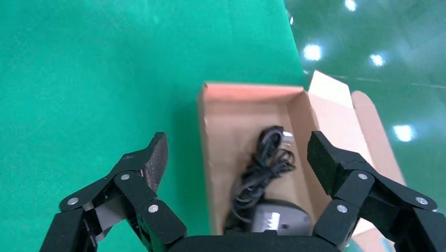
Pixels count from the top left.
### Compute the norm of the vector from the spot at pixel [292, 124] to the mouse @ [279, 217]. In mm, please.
about 161 millimetres

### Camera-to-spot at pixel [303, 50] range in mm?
about 488 millimetres

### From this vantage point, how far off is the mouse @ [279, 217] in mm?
about 308 millimetres

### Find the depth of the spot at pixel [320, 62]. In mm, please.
about 490 millimetres

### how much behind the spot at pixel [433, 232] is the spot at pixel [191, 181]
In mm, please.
about 234 millimetres

